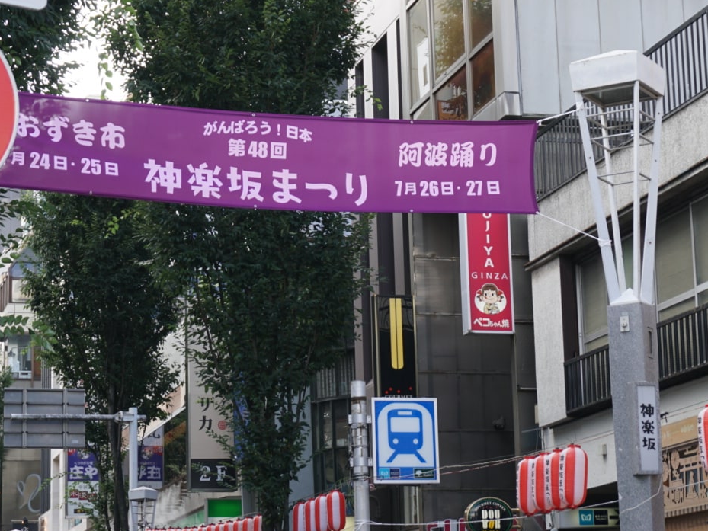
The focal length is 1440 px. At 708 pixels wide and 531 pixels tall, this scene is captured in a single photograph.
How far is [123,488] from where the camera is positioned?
36.7 meters

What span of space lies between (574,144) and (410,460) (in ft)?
29.7

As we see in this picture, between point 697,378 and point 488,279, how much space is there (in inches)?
260

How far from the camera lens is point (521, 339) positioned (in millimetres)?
28256

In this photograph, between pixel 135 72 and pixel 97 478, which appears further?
pixel 97 478

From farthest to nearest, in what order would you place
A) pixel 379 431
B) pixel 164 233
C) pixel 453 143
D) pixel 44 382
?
pixel 44 382 > pixel 164 233 > pixel 379 431 > pixel 453 143

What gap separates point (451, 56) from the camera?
29546 mm

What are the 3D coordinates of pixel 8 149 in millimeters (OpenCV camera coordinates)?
(-1155, -387, 4802)

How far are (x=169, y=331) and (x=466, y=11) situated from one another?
1116 centimetres

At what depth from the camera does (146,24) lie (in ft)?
85.8

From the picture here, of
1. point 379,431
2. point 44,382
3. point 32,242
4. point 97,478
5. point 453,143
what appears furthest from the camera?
point 44,382

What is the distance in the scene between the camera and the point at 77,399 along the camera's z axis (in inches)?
1261

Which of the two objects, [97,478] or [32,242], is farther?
[97,478]

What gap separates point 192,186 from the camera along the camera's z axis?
41.0 ft

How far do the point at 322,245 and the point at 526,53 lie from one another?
525 cm

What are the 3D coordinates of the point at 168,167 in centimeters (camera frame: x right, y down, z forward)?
(-162, -86, 1253)

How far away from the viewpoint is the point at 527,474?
2161cm

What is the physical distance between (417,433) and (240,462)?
8.80 meters

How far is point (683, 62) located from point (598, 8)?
18.8 feet

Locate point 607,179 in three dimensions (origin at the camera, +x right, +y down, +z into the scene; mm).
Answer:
(2696, -918, 15267)

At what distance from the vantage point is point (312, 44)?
2677cm

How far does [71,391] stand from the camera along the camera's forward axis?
105ft

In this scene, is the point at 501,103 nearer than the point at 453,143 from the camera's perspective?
No
